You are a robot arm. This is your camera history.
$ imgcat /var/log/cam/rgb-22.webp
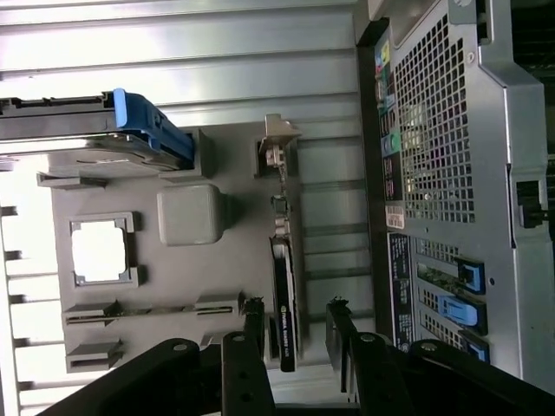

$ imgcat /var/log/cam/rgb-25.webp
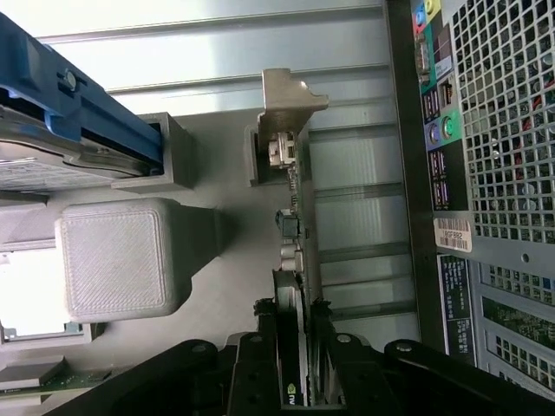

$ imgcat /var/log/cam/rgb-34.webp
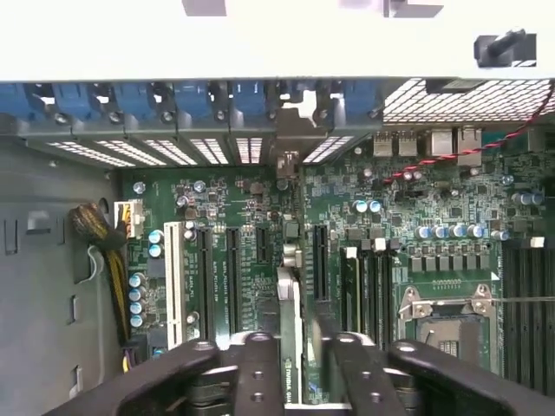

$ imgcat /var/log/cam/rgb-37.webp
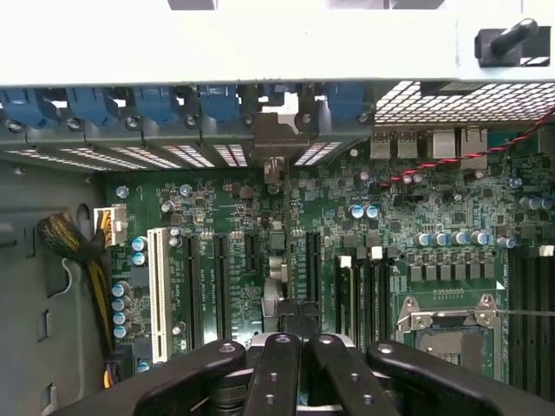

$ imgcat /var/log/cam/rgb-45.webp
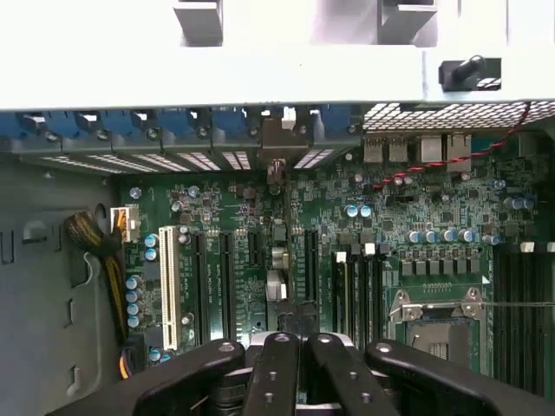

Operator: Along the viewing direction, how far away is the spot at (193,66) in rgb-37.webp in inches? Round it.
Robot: roughly 3 in
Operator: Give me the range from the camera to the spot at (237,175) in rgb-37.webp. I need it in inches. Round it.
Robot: roughly 9 in
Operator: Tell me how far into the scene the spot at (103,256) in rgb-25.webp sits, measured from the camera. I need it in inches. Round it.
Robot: roughly 3 in
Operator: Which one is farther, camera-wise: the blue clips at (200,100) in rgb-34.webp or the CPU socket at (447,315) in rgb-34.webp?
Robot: the CPU socket
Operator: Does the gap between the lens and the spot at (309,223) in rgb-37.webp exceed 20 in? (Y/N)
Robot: N
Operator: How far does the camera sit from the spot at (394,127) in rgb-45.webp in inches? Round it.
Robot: roughly 8 in
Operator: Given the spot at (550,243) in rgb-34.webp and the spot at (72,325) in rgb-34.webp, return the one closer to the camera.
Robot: the spot at (72,325) in rgb-34.webp
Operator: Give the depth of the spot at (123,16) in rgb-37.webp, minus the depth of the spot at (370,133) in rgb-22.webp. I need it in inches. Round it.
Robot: -8 in
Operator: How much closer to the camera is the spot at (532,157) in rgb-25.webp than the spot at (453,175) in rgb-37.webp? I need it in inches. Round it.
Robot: 4 in
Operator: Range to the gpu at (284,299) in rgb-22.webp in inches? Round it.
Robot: roughly 9 in
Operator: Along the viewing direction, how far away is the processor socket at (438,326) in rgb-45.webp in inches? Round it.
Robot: roughly 10 in
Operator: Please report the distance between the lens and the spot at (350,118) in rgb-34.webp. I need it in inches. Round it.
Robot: roughly 5 in
